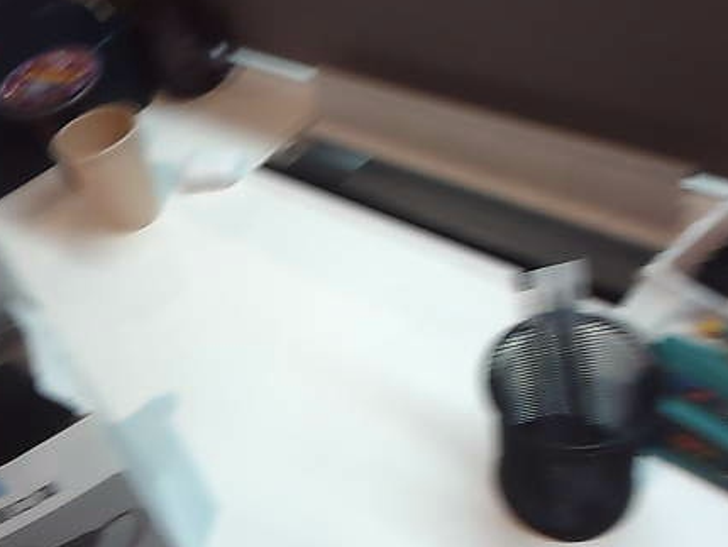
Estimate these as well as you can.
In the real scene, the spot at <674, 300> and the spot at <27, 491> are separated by 0.431 meters, point to point.
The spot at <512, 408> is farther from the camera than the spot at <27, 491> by 0.058 meters.
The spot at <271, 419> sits 0.536 meters from the camera.
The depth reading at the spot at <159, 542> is 0.425 meters.
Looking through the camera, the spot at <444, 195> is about 0.674 meters away.
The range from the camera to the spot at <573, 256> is 0.598 meters.
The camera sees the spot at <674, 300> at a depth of 0.552 meters.
